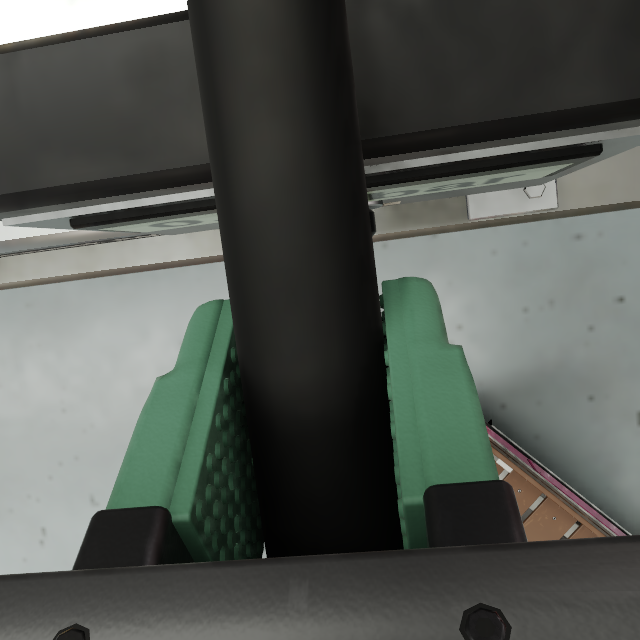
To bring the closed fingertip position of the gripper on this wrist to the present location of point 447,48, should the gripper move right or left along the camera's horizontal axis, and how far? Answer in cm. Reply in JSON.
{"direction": "right", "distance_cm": 2.8}

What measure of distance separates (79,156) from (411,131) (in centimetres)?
8.3

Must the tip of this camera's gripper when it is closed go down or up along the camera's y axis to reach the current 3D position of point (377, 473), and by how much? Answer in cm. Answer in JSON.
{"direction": "down", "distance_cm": 1.9}

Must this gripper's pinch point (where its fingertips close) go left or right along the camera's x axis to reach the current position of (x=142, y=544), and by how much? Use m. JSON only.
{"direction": "left", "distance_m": 0.024}

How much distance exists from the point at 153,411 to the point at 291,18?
67 millimetres

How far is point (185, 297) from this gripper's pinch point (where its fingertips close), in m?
1.155

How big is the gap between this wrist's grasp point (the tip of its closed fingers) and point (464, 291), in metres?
1.091

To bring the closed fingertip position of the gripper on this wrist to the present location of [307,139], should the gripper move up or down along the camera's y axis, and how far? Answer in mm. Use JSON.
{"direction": "up", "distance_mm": 37}

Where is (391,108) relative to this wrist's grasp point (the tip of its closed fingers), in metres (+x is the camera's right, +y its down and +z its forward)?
(0.016, -0.058, 0.007)

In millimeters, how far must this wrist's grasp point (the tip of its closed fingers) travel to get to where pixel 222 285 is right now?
1127

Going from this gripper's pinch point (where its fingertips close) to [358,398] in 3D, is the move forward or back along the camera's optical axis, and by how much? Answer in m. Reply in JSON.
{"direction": "back", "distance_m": 0.030}

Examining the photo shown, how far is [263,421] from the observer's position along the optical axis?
103 millimetres

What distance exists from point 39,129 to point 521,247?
3.667ft

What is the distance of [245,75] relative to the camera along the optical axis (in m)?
0.094

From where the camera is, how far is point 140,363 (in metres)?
1.278

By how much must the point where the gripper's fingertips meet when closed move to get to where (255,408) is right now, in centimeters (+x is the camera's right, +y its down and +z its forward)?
(-1.2, 0.8, -2.7)

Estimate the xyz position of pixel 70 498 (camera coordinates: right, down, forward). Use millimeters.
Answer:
(-570, 408, 1337)

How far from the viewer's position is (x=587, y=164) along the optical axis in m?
0.208

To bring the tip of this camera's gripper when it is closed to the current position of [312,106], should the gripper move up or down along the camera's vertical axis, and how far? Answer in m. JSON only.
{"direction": "up", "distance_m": 0.043}

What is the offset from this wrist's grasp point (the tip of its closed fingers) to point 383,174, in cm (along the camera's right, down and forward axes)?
(1.7, -4.8, 3.1)
